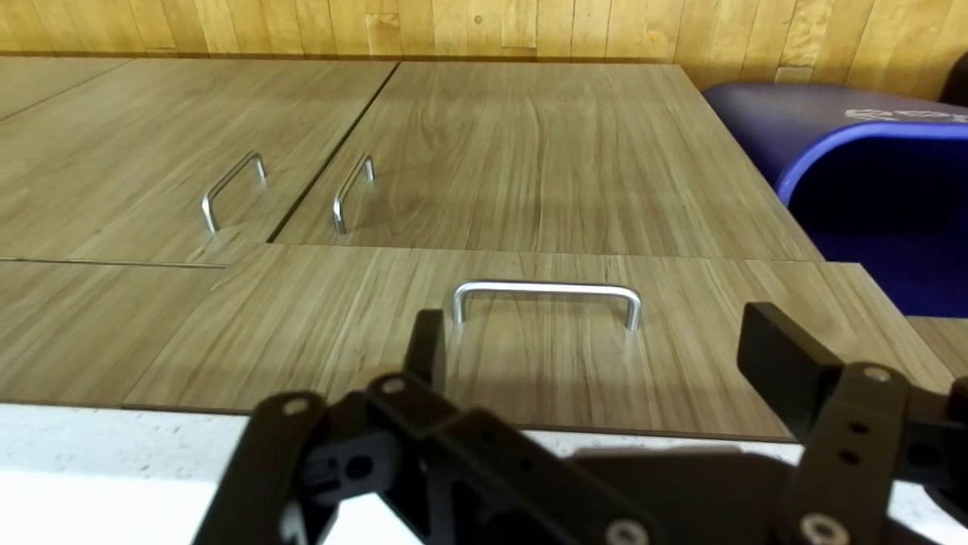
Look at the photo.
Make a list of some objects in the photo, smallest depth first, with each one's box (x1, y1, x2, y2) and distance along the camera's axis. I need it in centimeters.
1. wooden cabinet: [126, 244, 951, 438], 33.3 cm
2. wooden cabinet: [0, 262, 222, 405], 35.7 cm
3. wooden cabinet: [0, 60, 395, 263], 56.4 cm
4. wooden cabinet: [277, 62, 822, 260], 56.7 cm
5. blue plastic bin: [705, 84, 968, 317], 62.9 cm
6. wooden cabinet: [0, 57, 128, 120], 80.1 cm

